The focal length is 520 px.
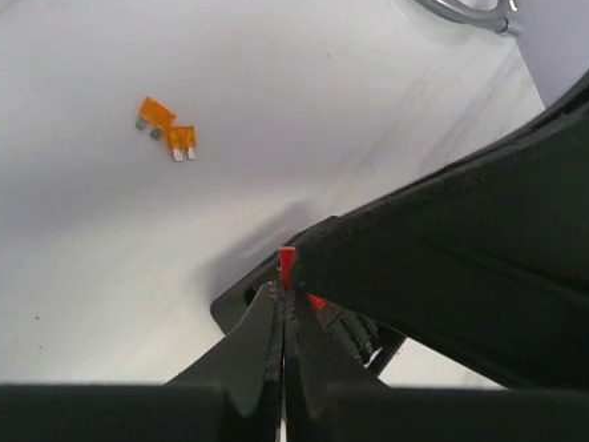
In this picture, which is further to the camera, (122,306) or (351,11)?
(351,11)

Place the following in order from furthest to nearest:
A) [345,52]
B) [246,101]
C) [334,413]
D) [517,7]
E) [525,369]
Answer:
1. [517,7]
2. [345,52]
3. [246,101]
4. [525,369]
5. [334,413]

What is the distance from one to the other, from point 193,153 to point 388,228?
0.192 meters

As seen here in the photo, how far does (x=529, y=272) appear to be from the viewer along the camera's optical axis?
116 mm

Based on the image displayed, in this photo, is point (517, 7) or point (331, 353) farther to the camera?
point (517, 7)

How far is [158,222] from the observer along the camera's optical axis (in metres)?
0.270

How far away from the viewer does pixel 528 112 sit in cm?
59.7

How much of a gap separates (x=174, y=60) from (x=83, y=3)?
57mm

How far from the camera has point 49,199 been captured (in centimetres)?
23.9

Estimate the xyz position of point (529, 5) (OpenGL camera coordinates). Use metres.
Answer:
(0.305, 0.278, -0.679)

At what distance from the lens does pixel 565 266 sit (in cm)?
11.5

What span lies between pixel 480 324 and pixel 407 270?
0.021 meters

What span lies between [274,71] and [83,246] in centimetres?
18.6

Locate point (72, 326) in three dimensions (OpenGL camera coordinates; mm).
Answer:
(-99, -47, -227)

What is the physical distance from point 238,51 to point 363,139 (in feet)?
0.376

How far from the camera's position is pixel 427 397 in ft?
0.112

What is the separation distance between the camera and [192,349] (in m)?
0.258

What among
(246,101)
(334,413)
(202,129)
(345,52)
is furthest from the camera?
(345,52)

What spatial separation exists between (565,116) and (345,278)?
0.204 ft

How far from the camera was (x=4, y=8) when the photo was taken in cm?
25.5

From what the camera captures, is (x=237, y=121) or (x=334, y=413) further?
(x=237, y=121)

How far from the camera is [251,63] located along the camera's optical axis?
13.71 inches

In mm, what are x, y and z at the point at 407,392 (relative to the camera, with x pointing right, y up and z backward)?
(7, -11, -34)
